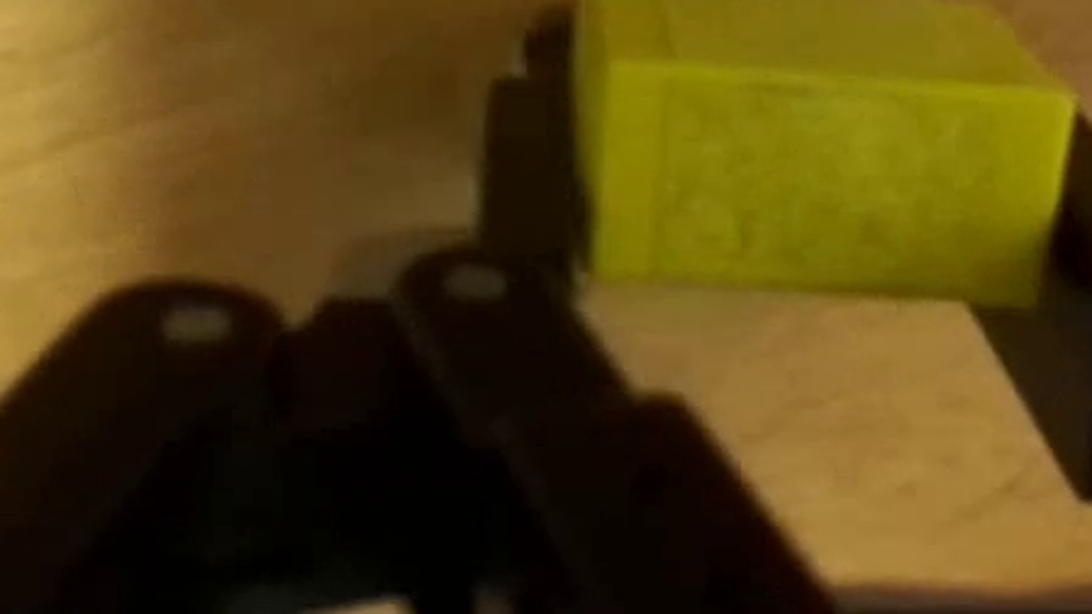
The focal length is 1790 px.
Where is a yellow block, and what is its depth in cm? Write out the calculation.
Position in the image: (834, 183)
Endpoints: (576, 126), (1067, 157)
Span in pixels = sqrt((1067 - 576)^2 + (157 - 126)^2) = 492 px
Physical span ≈ 3.9 cm
Distance from the camera = focal length * physical span / span in pixels = 1790 * 3.9 / 492 = 14.2 cm
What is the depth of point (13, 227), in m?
0.18
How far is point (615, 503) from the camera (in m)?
0.09
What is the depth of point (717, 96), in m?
0.14
